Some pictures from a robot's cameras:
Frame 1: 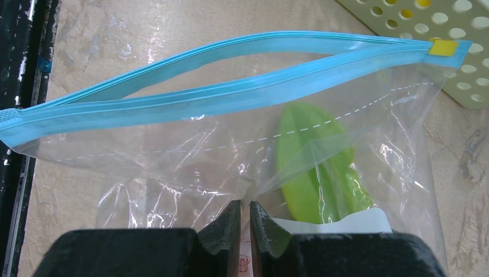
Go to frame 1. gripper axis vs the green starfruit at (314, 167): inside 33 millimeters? no
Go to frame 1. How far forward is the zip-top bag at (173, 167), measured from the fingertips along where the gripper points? about 46 millimeters
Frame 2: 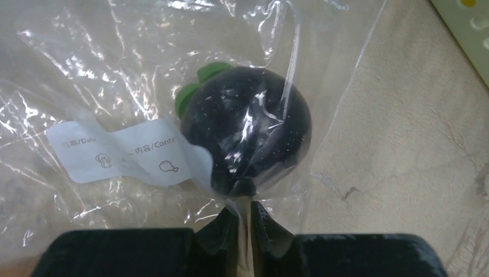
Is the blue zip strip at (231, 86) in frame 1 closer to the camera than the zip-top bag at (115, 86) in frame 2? yes
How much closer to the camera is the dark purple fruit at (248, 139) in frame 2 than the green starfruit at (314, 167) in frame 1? 64 millimeters
